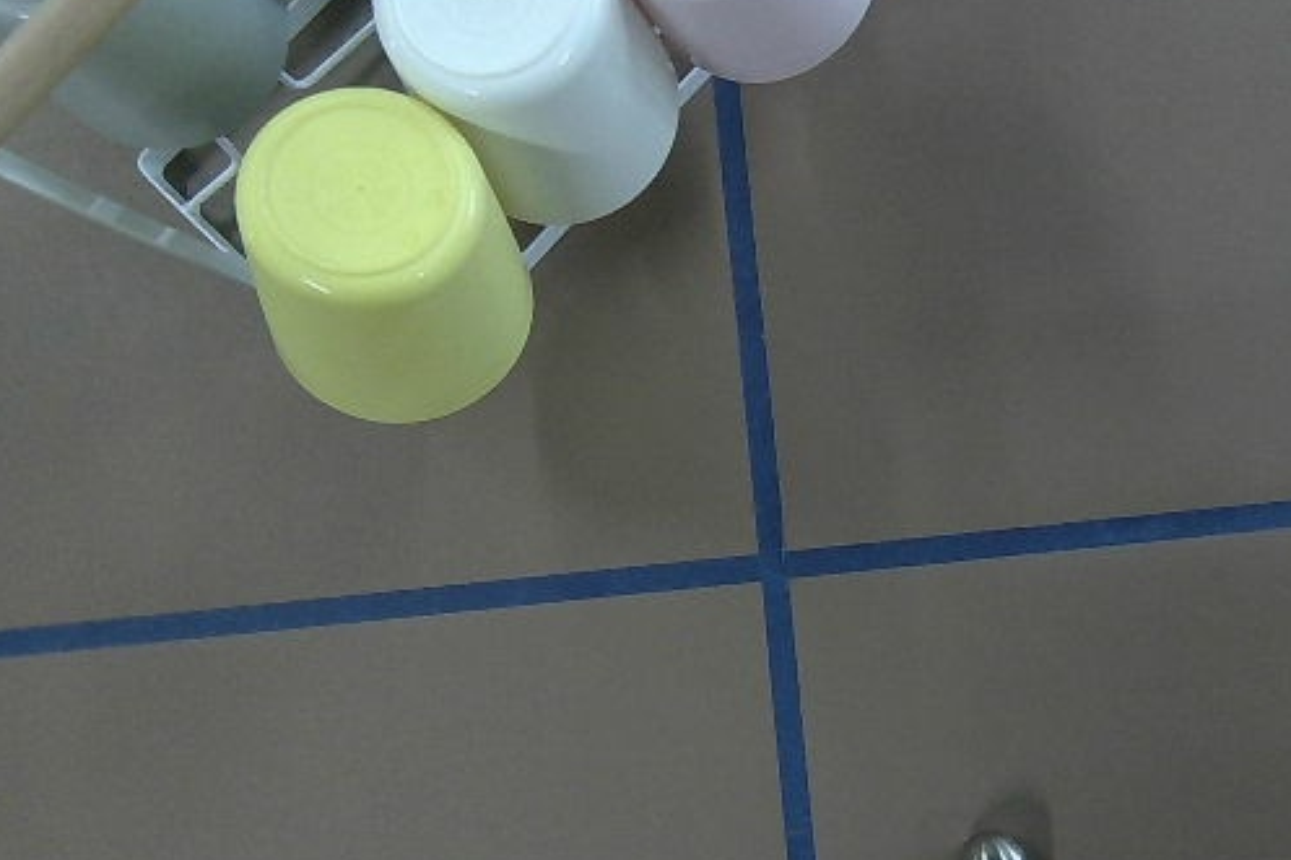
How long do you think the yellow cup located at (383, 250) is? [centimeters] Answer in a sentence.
The maximum extent of the yellow cup located at (383, 250) is roughly 9.3 centimeters.
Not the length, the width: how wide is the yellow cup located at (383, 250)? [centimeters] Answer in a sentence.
The yellow cup located at (383, 250) is roughly 6.3 centimeters across.
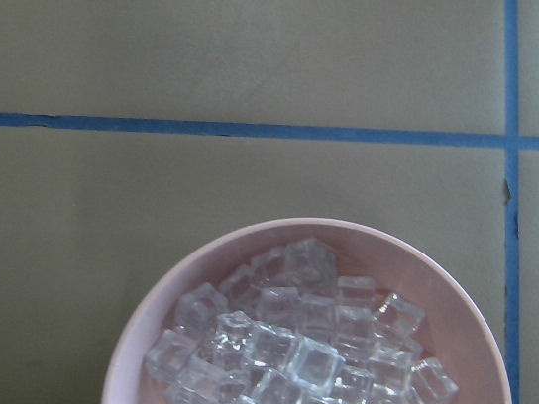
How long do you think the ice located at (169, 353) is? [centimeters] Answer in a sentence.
The maximum extent of the ice located at (169, 353) is roughly 3.0 centimeters.
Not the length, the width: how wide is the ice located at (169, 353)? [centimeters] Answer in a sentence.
The ice located at (169, 353) is roughly 2.1 centimeters across.
